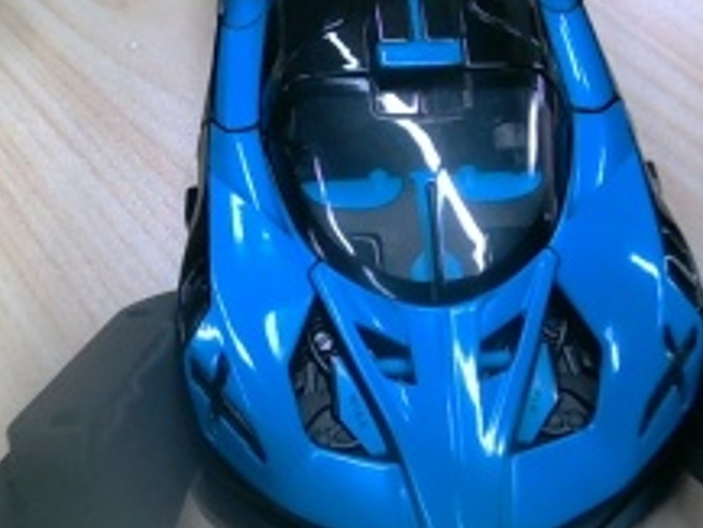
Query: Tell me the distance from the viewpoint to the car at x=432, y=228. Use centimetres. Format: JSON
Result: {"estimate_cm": 8.0}
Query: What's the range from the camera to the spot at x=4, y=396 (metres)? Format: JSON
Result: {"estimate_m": 0.110}
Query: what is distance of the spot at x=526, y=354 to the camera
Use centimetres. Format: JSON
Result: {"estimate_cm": 7.5}
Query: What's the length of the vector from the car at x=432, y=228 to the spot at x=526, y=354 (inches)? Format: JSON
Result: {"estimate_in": 0.7}
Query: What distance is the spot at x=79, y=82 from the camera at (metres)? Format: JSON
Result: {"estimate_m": 0.147}
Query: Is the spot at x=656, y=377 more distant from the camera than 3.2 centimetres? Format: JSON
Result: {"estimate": true}
